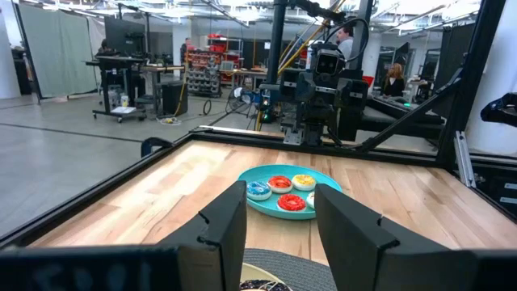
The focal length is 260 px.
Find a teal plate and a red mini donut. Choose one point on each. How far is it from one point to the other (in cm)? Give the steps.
Teal plate: at (259, 174), depth ~ 52.3 cm
Red mini donut: at (292, 203), depth ~ 42.5 cm
Difference across the image ~ 6.5 cm
Depth difference = 52.3 - 42.5 = 9.8 cm
Distance = sqrt(difference across the image**2 + depth difference**2) = sqrt(6.5**2 + 9.8**2) = 11.8 cm
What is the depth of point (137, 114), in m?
3.741
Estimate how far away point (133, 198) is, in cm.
42.5
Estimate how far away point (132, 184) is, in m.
0.468
